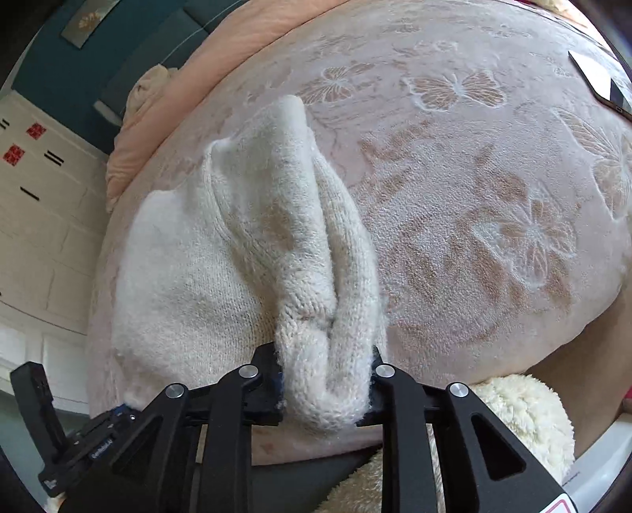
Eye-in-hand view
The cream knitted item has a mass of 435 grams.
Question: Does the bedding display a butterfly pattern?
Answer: Yes, it does.

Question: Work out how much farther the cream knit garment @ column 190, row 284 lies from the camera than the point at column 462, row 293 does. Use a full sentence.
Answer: The depth of the cream knit garment @ column 190, row 284 minus the depth of the point at column 462, row 293 comes out to 0.029 m.

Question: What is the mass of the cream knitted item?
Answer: 435 grams

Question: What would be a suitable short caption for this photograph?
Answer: Robotic gripper at a cream knit on a bed

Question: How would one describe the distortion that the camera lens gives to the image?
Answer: Curved, wide-angle fisheye distortion

